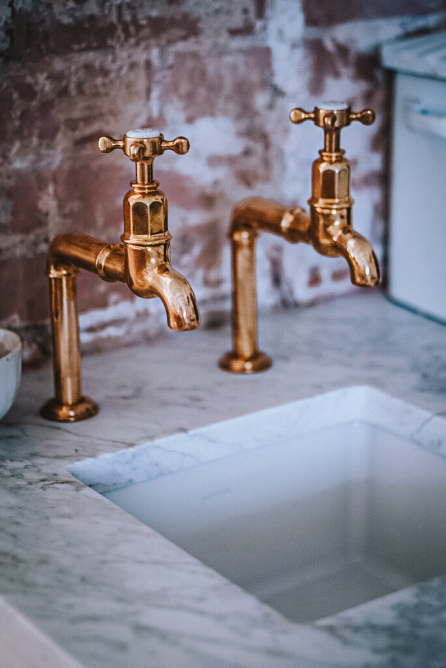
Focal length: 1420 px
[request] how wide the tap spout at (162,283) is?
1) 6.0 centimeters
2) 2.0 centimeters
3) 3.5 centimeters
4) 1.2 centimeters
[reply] 3
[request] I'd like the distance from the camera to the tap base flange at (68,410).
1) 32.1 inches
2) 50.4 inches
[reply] 2
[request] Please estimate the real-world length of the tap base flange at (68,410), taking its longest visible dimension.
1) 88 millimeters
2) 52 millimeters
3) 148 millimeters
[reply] 2
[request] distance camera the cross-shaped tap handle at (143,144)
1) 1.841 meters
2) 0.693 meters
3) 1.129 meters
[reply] 3
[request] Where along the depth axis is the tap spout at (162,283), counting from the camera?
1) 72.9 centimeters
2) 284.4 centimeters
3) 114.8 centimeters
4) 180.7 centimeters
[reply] 3
